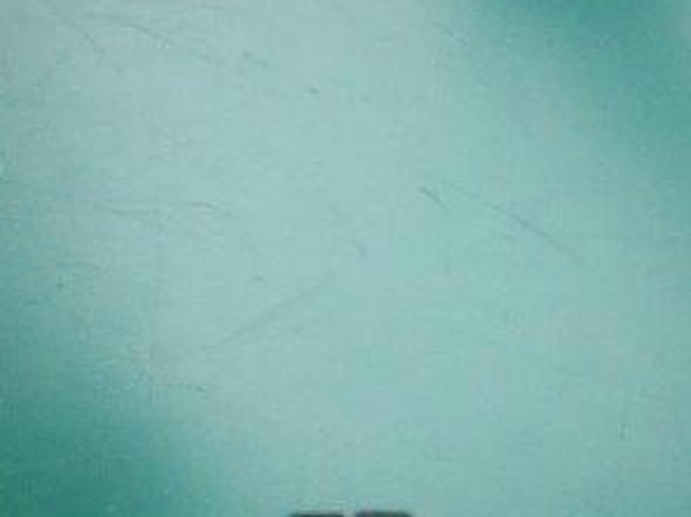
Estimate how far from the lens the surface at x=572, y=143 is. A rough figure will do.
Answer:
The range from the camera to the surface at x=572, y=143 is 33 cm.
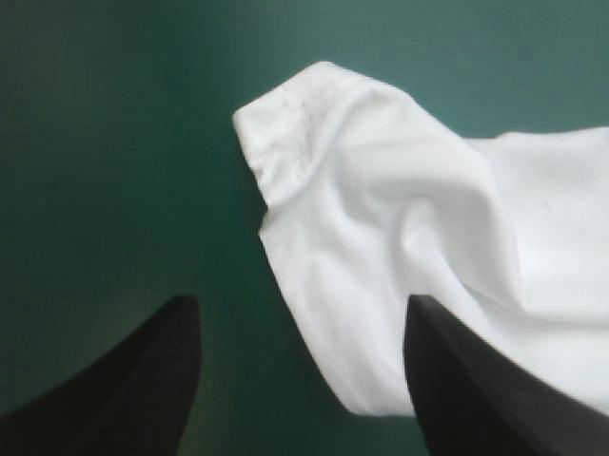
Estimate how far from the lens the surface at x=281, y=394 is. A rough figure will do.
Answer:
The range from the camera to the surface at x=281, y=394 is 22 cm.
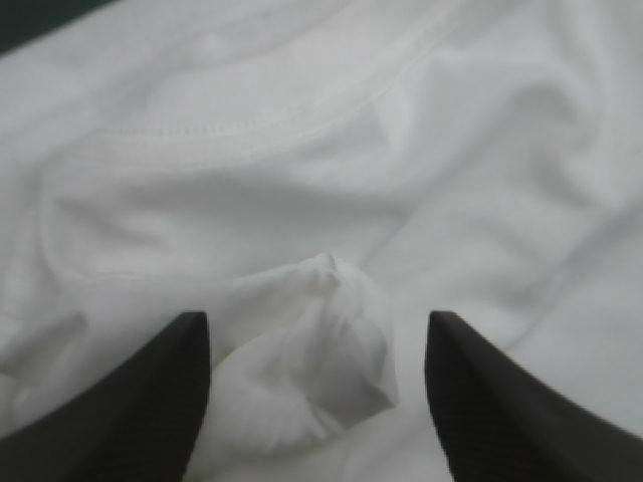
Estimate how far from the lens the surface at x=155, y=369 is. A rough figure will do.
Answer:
The range from the camera to the surface at x=155, y=369 is 9 cm.
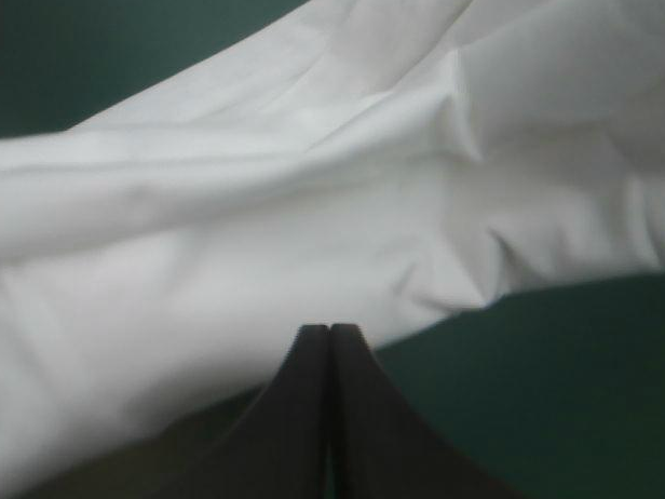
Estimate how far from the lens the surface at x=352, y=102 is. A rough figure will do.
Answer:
The range from the camera to the surface at x=352, y=102 is 21 cm.
